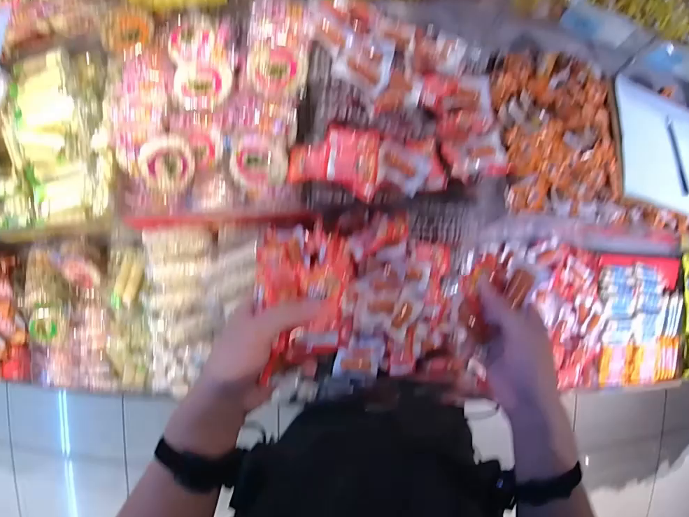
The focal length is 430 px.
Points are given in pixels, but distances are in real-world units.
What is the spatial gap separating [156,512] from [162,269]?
0.427 m

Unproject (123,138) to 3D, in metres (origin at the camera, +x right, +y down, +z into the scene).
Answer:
(-0.295, -0.174, 0.523)

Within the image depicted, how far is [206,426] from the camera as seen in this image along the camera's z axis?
0.322 metres

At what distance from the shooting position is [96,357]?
0.705 m

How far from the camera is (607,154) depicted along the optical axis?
61.6 centimetres

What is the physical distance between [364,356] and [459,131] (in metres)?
0.358

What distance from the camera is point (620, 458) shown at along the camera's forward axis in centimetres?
151.1

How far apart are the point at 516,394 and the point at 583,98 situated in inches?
20.83

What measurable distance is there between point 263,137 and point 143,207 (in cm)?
20.8

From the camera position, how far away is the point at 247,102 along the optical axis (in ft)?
1.796

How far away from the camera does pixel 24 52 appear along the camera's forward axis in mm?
511

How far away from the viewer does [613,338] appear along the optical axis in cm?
78.7

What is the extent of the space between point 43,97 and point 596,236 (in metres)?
0.987

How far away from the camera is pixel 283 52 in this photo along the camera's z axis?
1.709 feet

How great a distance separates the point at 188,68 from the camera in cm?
52.4

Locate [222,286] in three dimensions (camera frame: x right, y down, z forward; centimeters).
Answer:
(-17.8, 3.9, 61.3)

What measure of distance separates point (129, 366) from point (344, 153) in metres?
0.537

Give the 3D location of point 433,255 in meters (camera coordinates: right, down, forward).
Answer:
(0.135, -0.007, 0.644)
